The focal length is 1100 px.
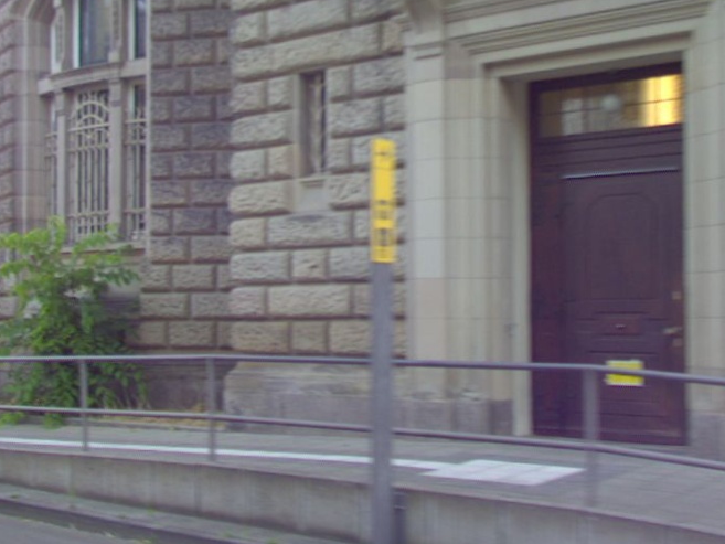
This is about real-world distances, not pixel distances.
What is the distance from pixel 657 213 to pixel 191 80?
649 cm

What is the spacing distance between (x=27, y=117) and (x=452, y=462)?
966cm

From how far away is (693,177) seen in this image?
941 centimetres

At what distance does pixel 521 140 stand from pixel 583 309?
160cm

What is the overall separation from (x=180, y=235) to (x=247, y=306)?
1255mm

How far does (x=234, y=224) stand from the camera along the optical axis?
445 inches

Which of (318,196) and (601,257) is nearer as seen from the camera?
(601,257)

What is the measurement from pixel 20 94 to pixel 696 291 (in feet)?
33.9

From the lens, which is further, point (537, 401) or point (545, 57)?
point (537, 401)

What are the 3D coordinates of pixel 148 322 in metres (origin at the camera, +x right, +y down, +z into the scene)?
(-2.71, 0.63, 13.74)

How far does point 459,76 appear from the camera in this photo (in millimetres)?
9742

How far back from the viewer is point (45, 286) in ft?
42.5

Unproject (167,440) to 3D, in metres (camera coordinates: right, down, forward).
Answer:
(-1.93, 1.62, 10.74)

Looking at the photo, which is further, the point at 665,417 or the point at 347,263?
the point at 347,263

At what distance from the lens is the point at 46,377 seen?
13043 millimetres

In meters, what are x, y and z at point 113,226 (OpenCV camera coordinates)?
(-3.26, -0.58, 14.21)

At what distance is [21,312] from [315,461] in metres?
6.20

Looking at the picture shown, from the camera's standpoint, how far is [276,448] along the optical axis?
31.1ft

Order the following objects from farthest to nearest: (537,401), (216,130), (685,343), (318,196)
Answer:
1. (216,130)
2. (318,196)
3. (537,401)
4. (685,343)

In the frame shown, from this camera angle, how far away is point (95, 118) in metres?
14.7

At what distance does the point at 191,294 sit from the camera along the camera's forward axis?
1360 centimetres

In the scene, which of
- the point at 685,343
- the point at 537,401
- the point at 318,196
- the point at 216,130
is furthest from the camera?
the point at 216,130

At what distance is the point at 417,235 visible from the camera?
32.6 ft
